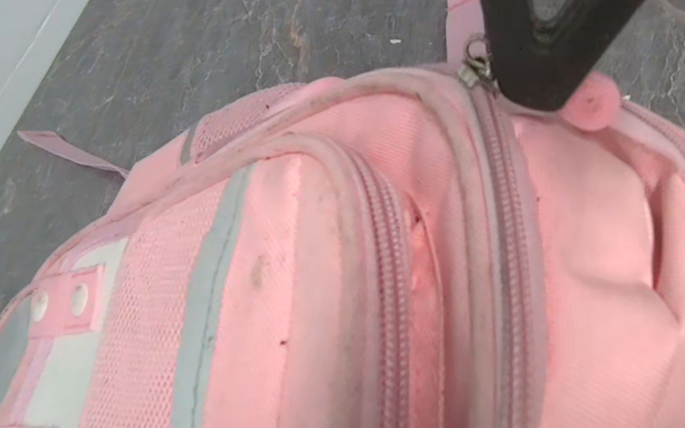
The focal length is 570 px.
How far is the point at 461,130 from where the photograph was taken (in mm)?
124

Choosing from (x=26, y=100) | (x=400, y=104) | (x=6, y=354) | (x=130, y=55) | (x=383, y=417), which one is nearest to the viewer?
(x=383, y=417)

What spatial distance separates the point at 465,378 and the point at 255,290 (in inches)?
2.22

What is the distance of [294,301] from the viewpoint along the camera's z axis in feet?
0.425

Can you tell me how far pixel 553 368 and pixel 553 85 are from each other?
6.0 cm

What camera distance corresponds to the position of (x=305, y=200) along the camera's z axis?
138 millimetres

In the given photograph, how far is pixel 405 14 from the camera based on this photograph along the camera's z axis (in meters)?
0.386

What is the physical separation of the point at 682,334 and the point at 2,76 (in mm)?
675

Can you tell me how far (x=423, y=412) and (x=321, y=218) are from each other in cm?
4.6

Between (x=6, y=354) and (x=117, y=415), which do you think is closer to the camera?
(x=117, y=415)

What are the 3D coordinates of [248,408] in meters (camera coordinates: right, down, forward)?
(-0.017, 0.037, 0.127)

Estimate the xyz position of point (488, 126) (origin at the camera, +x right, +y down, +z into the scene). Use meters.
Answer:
(0.033, -0.018, 0.124)

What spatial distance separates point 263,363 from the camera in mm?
129

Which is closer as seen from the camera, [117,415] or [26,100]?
[117,415]

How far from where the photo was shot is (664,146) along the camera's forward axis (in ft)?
0.417

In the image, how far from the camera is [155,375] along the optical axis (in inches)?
6.40

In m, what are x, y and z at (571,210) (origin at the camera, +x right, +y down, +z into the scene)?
(0.050, -0.001, 0.117)

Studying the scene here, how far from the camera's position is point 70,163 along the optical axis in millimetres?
538

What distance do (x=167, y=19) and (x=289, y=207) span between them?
45.4cm

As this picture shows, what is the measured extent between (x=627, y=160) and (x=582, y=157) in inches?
0.52

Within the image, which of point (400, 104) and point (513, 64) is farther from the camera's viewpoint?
point (400, 104)

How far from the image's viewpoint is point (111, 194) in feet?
1.610

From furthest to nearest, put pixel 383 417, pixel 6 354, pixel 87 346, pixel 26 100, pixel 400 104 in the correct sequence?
pixel 26 100 > pixel 6 354 > pixel 87 346 > pixel 400 104 > pixel 383 417
